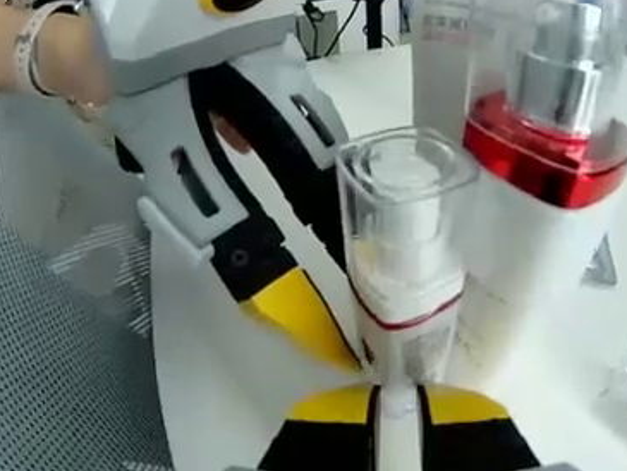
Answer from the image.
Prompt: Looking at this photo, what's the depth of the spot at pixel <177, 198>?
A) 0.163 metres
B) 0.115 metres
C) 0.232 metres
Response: B

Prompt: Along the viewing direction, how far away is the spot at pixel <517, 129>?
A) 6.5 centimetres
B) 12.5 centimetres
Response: A

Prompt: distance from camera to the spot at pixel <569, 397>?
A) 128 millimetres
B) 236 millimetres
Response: A

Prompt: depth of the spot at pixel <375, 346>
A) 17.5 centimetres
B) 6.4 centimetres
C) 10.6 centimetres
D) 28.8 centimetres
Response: C

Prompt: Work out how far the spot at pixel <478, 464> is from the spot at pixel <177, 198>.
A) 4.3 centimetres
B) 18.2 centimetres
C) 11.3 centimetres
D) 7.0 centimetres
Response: C

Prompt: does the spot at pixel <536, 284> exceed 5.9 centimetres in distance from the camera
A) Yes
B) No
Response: A

